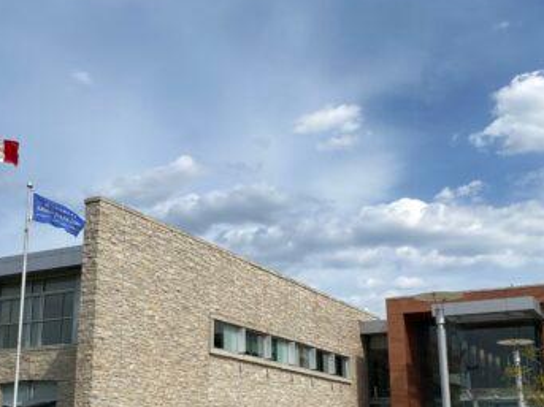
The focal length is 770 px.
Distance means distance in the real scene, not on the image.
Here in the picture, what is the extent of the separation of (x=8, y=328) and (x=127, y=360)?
7114 mm

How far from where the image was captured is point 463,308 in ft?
143

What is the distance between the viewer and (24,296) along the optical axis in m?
30.3

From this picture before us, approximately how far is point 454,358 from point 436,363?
1.60 m

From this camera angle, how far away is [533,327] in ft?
147

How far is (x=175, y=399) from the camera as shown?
29298 millimetres

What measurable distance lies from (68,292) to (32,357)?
2918mm

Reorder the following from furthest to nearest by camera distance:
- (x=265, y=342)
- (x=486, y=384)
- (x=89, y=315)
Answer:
(x=486, y=384), (x=265, y=342), (x=89, y=315)

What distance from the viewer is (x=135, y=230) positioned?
28.7 metres

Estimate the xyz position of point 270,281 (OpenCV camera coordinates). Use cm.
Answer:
(-9, 386, 3821)

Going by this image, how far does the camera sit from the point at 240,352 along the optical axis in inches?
1358

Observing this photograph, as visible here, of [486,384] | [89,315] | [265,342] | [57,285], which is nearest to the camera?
[89,315]

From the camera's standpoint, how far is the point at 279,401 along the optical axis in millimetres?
36955

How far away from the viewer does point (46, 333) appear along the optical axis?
30074 millimetres

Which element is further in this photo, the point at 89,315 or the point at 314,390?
the point at 314,390

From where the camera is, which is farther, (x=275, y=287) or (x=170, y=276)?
(x=275, y=287)

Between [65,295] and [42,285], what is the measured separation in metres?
1.40

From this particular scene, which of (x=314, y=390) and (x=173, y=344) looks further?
(x=314, y=390)

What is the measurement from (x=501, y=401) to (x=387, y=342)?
24.4ft

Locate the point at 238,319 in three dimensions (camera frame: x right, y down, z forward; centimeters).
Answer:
(-150, 523, 3466)

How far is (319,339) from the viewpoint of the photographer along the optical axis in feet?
139

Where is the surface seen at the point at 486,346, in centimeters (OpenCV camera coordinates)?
(1229, 827, 4520)

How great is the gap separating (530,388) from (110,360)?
13.9 metres
